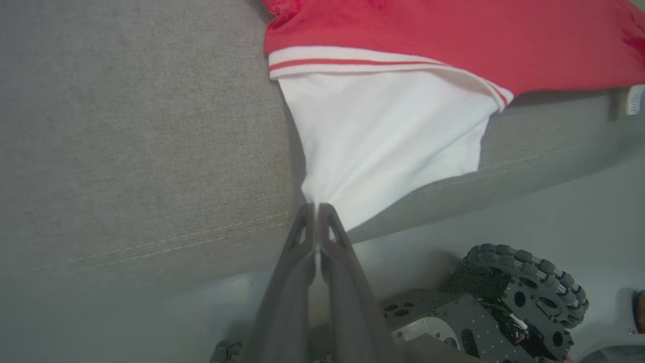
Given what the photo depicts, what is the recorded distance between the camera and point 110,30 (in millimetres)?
141

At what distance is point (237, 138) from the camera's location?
0.512 ft

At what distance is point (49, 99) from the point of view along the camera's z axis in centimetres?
13.1

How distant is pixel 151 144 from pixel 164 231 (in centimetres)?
5.2

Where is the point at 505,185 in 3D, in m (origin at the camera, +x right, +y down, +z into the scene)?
(0.167, -0.007, 0.222)

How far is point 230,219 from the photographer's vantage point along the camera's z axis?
0.512 feet

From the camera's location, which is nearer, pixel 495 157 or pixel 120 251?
pixel 120 251

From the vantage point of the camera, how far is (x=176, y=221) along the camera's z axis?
147 mm

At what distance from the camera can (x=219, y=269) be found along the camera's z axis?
157 millimetres

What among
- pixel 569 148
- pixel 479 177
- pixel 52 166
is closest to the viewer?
pixel 52 166

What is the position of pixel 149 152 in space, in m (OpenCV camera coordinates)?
(-0.101, -0.024, 0.144)

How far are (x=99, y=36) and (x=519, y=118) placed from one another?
1.056 ft

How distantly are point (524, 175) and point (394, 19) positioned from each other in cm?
18.4

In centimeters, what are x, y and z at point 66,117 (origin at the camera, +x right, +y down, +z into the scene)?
(-14.5, -4.3, 13.3)

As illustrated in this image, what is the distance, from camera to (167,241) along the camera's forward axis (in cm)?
14.6

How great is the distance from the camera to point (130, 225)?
14.0cm

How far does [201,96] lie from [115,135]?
5.3 cm

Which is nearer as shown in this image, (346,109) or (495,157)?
(346,109)

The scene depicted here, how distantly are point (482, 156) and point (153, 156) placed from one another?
0.806ft

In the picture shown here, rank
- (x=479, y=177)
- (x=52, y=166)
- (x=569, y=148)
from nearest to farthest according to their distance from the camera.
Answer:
(x=52, y=166)
(x=479, y=177)
(x=569, y=148)

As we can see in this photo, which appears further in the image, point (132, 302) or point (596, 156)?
point (596, 156)

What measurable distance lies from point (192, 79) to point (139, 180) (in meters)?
0.068

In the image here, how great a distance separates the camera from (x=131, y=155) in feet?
0.463
